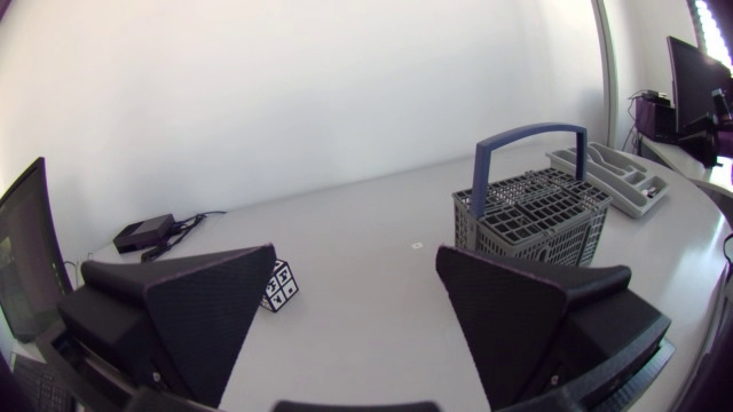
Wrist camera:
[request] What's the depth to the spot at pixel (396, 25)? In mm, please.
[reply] I'd say 661 mm.
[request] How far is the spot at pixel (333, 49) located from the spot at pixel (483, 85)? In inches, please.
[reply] Roughly 20.1 in.
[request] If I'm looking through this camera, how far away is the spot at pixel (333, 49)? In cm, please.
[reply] I'd estimate 66.4 cm.
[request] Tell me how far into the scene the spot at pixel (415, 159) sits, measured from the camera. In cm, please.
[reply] 81.5 cm or so.
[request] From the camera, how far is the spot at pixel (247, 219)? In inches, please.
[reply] Approximately 27.0 in.
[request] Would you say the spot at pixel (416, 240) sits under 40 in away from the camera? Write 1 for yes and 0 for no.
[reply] 1
